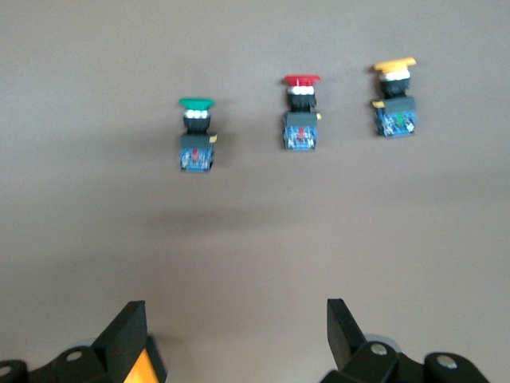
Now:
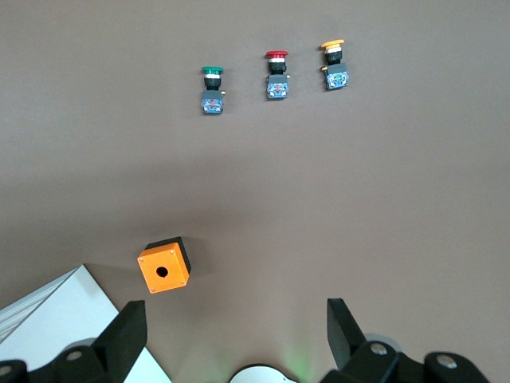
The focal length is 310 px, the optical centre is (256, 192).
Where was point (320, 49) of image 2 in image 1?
[372, 71]
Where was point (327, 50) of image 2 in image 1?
[385, 75]
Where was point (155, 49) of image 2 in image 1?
[107, 66]
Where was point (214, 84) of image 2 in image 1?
[199, 126]
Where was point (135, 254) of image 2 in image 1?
hidden
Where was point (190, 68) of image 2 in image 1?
[162, 96]
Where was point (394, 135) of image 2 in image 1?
[478, 205]
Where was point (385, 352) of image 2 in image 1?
on the gripper
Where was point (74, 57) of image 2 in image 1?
out of view
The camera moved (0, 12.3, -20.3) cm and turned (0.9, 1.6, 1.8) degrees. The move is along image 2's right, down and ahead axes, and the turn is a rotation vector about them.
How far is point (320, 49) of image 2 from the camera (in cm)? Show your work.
Same point in image 1: (372, 71)
Lens distortion: small
Corrected for the turn = (372, 71) rotated by (-0.9, -1.6, -1.8) degrees = (358, 74)
Shift in x = 358 - 320 = 38 px
Pixels from centre = 358 - 256 = 102 px
Depth = (focal length * move right - pixels from centre * move ahead) / shift = (310 * 0 - 102 * (-20.3)) / 38 = (0 - (-2070.6)) / 38 = 2070.6 / 38 = 54.5 cm
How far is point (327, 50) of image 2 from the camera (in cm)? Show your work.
Same point in image 1: (385, 75)
Lens distortion: small
Corrected for the turn = (385, 75) rotated by (-0.9, -1.6, -1.8) degrees = (371, 78)
Shift in x = 371 - 327 = 44 px
Pixels from centre = 371 - 256 = 115 px
Depth = (focal length * move right - pixels from centre * move ahead) / shift = (310 * 0 - 115 * (-20.3)) / 44 = (0 - (-2334.5)) / 44 = 2334.5 / 44 = 53.1 cm
